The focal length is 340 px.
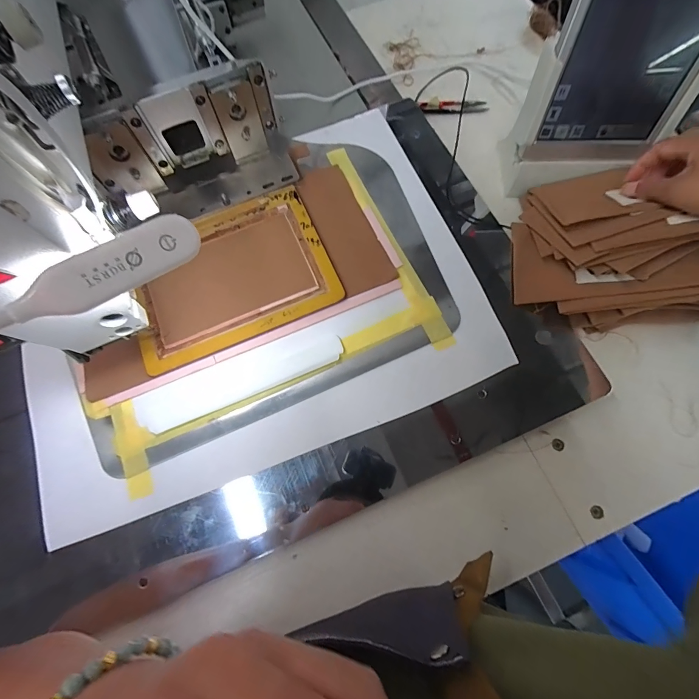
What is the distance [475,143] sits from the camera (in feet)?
1.549

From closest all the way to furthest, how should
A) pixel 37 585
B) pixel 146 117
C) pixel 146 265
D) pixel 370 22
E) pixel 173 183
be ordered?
pixel 146 265
pixel 37 585
pixel 146 117
pixel 173 183
pixel 370 22

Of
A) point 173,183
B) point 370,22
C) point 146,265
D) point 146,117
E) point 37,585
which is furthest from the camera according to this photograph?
point 370,22

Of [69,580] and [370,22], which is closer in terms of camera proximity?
[69,580]

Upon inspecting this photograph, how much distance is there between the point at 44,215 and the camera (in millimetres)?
185

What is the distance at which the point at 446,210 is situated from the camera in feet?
1.401

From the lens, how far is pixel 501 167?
0.473 meters

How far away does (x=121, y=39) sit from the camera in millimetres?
388

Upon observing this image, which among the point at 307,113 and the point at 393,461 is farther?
the point at 307,113

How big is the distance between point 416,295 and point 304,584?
1.019ft

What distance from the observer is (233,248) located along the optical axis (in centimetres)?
41.4

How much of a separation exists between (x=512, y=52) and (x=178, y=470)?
74.8 cm

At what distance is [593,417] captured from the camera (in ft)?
1.207

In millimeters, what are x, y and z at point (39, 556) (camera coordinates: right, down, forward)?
(-288, 193, 311)

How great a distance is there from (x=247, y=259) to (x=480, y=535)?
0.392m

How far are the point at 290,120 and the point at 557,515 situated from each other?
548 millimetres

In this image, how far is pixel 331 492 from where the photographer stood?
0.332m

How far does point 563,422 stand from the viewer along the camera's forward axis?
36.4cm

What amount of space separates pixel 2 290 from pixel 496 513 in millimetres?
414

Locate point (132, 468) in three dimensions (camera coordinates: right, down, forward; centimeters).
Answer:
(-21.7, 11.9, 33.6)

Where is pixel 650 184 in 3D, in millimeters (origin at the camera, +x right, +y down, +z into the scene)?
(295, -162, 348)

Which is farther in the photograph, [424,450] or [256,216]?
[256,216]

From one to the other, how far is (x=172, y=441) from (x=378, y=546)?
0.227 m
